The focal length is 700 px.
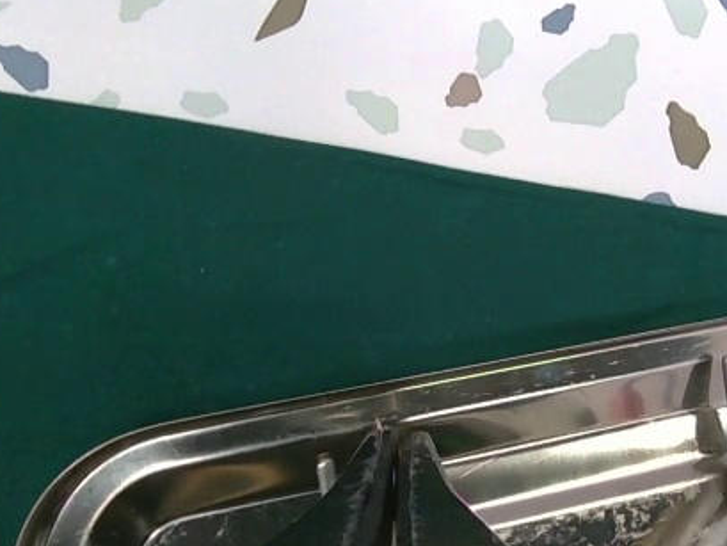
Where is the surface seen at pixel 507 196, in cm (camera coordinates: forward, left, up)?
(18.0, -3.8, 2.0)

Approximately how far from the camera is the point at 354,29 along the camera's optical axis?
19.0 centimetres

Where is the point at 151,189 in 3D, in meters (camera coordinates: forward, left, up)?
(0.178, 0.051, 0.020)

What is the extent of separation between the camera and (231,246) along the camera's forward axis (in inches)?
6.90

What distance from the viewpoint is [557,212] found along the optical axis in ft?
0.59

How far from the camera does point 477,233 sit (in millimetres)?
178

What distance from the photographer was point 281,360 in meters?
0.17

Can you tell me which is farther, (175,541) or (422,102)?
(422,102)

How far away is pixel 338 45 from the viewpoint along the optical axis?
0.19m

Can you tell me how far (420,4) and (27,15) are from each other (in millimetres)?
100

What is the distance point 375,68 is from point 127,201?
0.07 metres

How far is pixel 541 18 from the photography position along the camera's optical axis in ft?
0.63

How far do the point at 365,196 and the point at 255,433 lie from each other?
6.4cm

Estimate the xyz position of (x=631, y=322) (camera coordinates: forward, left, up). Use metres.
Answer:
(0.174, -0.070, -0.013)

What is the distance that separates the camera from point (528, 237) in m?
0.18

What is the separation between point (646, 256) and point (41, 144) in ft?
0.51

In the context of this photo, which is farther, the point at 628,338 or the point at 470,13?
the point at 470,13

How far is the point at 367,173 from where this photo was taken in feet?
0.59

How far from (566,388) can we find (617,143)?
2.78 inches

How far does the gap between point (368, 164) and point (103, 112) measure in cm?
6.6
